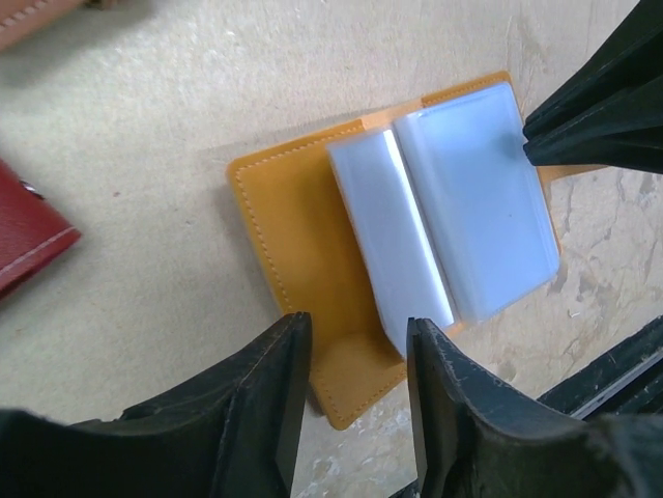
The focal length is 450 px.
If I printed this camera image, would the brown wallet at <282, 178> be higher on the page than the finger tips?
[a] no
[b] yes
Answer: b
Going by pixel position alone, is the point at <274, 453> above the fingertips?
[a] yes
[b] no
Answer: b
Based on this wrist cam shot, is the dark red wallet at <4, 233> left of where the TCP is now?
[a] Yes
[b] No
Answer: a
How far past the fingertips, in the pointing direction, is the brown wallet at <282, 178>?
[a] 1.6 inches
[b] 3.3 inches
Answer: a
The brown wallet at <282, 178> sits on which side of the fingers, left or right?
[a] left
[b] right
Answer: a
